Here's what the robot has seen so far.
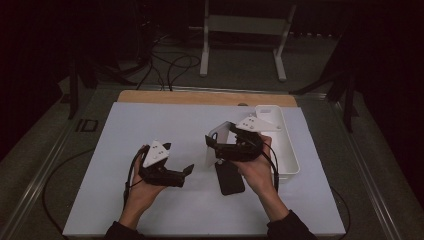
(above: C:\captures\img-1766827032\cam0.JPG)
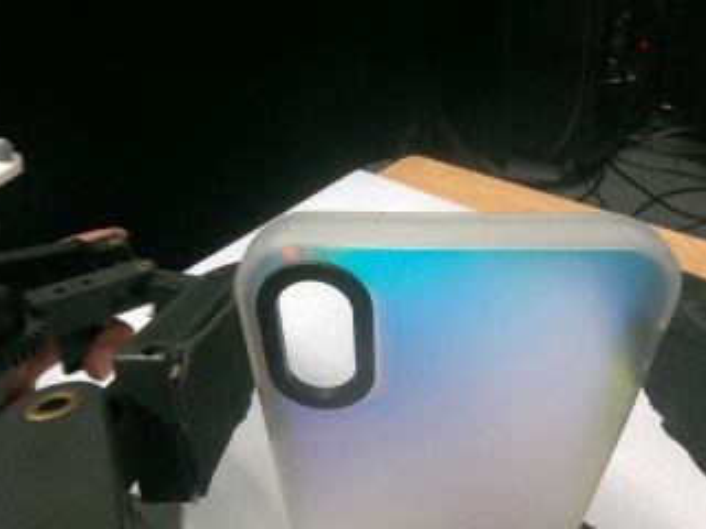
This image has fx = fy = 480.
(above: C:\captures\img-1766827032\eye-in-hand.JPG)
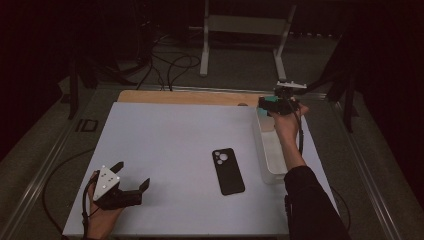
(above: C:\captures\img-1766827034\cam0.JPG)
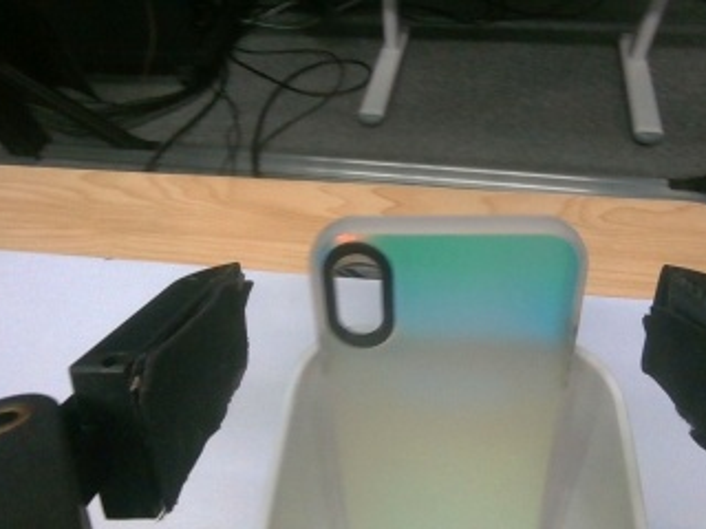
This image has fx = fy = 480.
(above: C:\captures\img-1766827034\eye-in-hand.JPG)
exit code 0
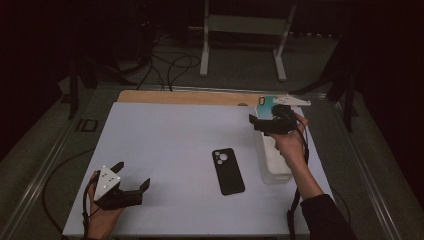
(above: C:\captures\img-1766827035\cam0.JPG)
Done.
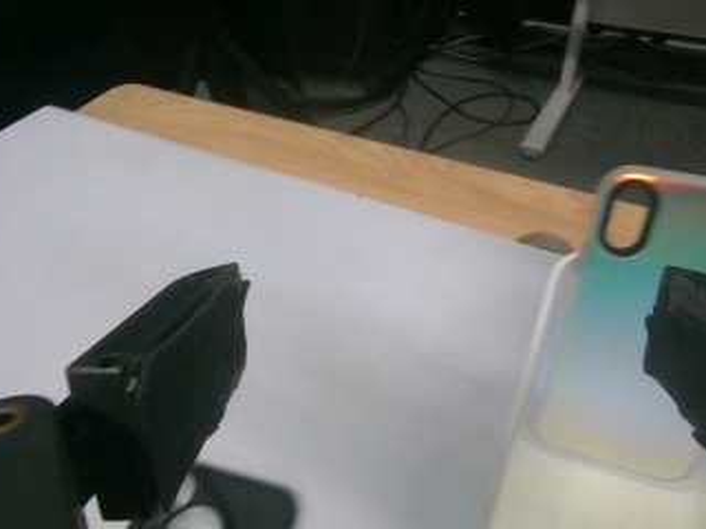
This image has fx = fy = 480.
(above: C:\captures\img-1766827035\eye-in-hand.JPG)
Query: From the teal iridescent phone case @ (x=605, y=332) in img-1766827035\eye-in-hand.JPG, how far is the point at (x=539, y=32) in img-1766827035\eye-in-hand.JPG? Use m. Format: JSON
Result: {"estimate_m": 2.006}
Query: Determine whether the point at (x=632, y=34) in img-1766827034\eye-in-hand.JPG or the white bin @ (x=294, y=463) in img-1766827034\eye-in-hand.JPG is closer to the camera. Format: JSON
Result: {"estimate": "white bin @ (x=294, y=463) in img-1766827034\\eye-in-hand.JPG"}
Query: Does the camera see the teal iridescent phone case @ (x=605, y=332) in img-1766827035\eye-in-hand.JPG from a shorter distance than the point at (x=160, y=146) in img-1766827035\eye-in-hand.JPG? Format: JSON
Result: {"estimate": true}
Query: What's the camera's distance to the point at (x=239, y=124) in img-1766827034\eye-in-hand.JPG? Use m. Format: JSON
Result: {"estimate_m": 1.437}
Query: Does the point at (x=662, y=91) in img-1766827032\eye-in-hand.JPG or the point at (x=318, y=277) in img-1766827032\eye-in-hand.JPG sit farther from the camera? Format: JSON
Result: {"estimate": "point at (x=662, y=91) in img-1766827032\\eye-in-hand.JPG"}
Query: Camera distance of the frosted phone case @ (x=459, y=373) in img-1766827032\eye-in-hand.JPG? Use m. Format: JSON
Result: {"estimate_m": 0.075}
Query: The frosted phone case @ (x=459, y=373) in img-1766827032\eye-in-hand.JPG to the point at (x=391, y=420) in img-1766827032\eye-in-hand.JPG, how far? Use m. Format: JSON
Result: {"estimate_m": 0.015}
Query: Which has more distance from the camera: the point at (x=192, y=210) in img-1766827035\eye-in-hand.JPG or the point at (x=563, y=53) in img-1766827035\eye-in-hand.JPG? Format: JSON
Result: {"estimate": "point at (x=563, y=53) in img-1766827035\\eye-in-hand.JPG"}
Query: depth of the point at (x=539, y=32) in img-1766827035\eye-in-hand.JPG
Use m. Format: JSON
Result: {"estimate_m": 1.842}
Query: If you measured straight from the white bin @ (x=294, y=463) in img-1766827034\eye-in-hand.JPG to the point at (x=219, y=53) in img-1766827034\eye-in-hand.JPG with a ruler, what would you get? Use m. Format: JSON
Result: {"estimate_m": 1.697}
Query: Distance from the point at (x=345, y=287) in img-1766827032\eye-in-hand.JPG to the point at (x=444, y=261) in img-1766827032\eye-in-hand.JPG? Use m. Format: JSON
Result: {"estimate_m": 0.015}
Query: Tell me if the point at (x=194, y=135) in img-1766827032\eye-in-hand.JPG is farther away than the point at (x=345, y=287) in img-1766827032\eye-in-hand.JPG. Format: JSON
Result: {"estimate": true}
